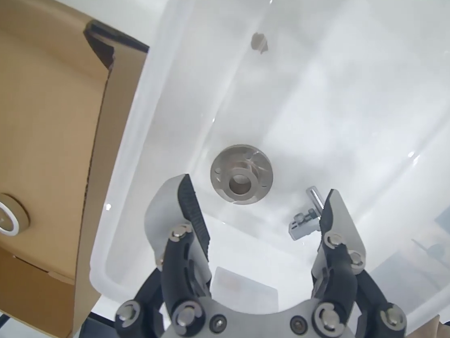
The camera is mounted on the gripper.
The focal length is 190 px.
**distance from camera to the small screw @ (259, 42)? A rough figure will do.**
13 cm from the camera.

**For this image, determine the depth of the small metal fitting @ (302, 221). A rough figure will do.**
I'd estimate 19 cm.

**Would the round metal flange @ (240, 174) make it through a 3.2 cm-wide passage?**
no

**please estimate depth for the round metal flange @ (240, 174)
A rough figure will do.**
Somewhere near 16 cm.

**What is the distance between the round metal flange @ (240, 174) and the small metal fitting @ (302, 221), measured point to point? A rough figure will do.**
Close to 8 cm.

